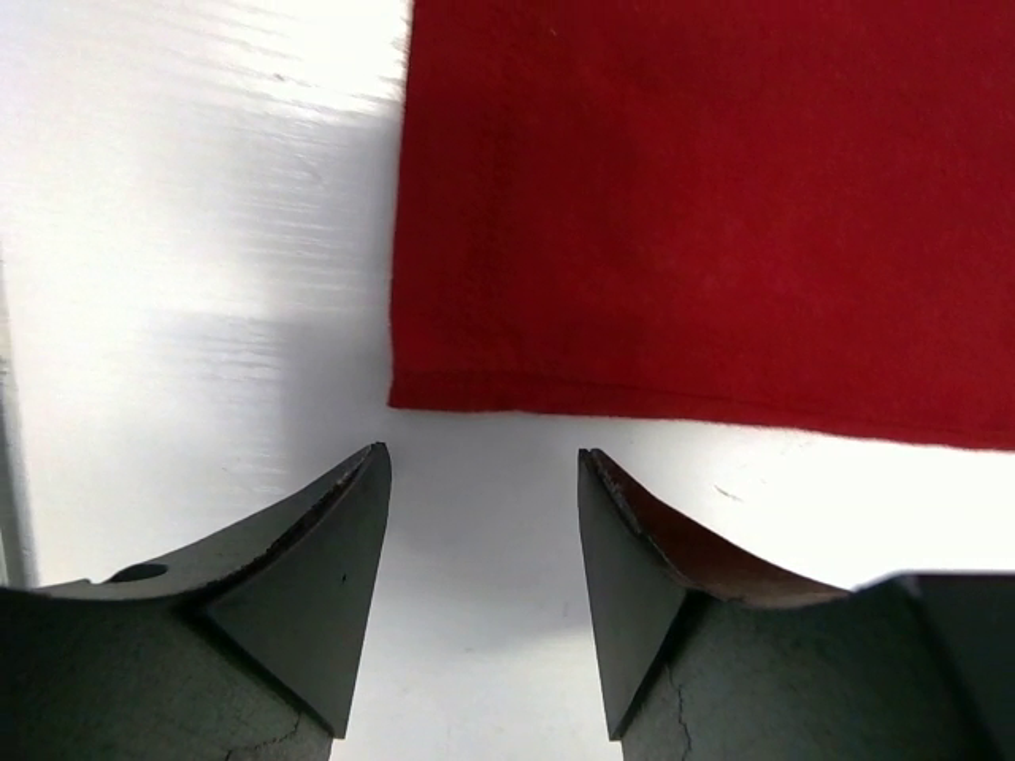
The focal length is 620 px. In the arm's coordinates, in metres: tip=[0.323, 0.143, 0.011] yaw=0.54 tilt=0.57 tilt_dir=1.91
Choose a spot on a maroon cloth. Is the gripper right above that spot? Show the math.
Maroon cloth: pixel (706, 210)
Where the gripper would land: (479, 451)
Error right in the image ≈ 0.051 m
Error up in the image ≈ 0.057 m
Image right, in the arm's axes = (cos(yaw), sin(yaw)) = (cos(0.54), sin(0.54)) = (0.858, 0.514)
Image up, in the arm's axes = (-sin(yaw), cos(yaw)) = (-0.514, 0.858)
Move = error right × image right + error up × image up = 0.051 × (0.858, 0.514) + 0.057 × (-0.514, 0.858) = (0.014, 0.075) m
Target = tip + move = (0.323, 0.143) + (0.014, 0.075) = (0.337, 0.218) m
Length of the move = √(0.014² + 0.075²) = 0.076 m
Lined up (within 0.02 m)? 0.076 ≥ 0.02, so no
